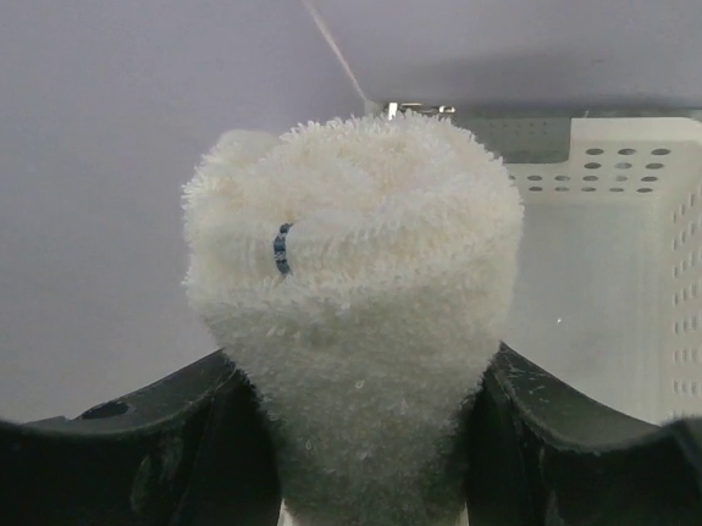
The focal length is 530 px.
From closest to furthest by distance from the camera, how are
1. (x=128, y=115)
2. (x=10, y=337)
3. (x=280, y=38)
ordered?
(x=10, y=337) → (x=128, y=115) → (x=280, y=38)

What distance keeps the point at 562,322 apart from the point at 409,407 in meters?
0.239

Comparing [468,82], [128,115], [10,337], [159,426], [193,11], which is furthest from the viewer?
[468,82]

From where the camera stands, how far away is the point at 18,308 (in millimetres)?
157

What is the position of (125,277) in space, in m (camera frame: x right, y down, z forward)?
(-0.079, 0.005, 0.193)

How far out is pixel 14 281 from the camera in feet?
0.511

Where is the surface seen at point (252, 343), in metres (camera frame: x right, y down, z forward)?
(-0.015, 0.013, 0.084)

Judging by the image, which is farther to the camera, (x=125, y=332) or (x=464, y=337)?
(x=125, y=332)

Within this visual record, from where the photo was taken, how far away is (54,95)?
0.163m

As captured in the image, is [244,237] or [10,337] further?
[10,337]

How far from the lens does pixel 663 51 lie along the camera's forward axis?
26.6 cm

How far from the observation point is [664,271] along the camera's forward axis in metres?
0.280

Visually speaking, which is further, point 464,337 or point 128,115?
point 128,115

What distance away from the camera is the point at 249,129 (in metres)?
0.261

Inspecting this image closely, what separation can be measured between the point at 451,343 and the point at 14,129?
0.452 ft

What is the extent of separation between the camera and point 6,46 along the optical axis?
5.86 inches

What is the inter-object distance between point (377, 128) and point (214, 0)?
172 mm

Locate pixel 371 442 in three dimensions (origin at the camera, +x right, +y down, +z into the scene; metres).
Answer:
(0.004, 0.033, 0.096)

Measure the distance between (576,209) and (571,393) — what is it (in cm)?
25.3

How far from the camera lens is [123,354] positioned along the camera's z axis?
19.5 centimetres

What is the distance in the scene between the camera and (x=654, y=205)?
0.292 meters

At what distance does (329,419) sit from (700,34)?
27.6 cm

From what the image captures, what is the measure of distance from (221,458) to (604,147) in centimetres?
22.8
